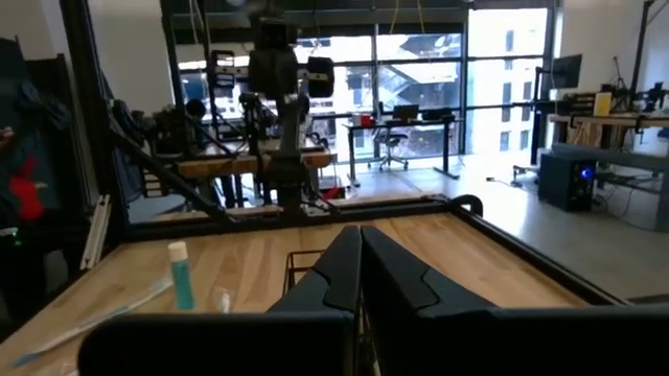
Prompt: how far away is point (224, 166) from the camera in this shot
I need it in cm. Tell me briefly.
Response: Maybe 168 centimetres.

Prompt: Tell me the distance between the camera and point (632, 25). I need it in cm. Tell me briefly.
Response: Somewhere near 383 centimetres.

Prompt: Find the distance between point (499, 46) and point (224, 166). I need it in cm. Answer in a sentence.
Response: My estimate is 429 centimetres.

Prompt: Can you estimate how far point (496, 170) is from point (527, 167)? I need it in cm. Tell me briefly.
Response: 44 centimetres or so.

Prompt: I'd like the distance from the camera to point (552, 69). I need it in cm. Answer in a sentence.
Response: It's 352 centimetres away.

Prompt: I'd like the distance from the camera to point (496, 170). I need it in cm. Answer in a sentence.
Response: I'd estimate 417 centimetres.

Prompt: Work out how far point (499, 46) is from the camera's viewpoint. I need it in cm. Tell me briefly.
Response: About 447 centimetres.

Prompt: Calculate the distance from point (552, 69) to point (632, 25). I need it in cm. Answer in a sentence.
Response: The distance is about 131 centimetres.

